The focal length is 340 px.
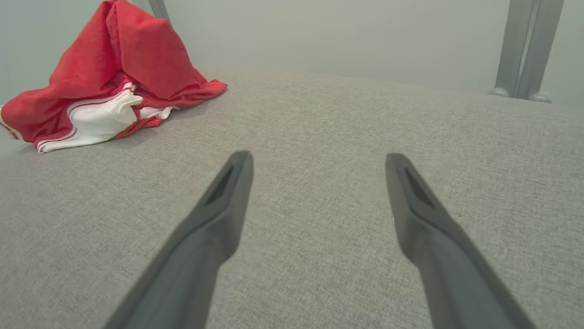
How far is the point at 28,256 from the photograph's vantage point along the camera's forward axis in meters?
0.283

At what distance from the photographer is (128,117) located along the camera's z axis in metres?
0.380

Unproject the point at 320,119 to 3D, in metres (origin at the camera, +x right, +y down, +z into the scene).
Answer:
(0.030, -0.047, 0.353)

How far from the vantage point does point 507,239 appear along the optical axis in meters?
0.204

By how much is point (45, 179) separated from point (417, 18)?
0.642 metres

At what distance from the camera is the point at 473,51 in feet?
1.961

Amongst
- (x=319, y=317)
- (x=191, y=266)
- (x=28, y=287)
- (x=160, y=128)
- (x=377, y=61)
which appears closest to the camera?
(x=191, y=266)

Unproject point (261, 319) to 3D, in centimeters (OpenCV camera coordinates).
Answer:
(-1.7, 8.8, 19.9)

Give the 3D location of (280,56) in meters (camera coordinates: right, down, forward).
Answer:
(-0.029, -0.288, 0.879)

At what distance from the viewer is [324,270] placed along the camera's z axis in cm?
21.3

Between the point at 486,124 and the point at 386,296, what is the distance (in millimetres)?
203

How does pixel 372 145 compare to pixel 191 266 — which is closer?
pixel 191 266

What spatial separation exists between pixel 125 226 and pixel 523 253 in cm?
28.4

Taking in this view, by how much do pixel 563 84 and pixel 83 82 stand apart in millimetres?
730

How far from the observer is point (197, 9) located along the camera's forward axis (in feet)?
3.143

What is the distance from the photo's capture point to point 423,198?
8.9 centimetres

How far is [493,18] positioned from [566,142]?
38.4 centimetres

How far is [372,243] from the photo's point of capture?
220mm

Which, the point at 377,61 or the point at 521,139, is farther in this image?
the point at 377,61

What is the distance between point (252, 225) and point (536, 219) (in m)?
0.191

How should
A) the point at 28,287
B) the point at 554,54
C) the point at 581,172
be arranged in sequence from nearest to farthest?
the point at 581,172
the point at 28,287
the point at 554,54

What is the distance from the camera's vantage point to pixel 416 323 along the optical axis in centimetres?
17.9
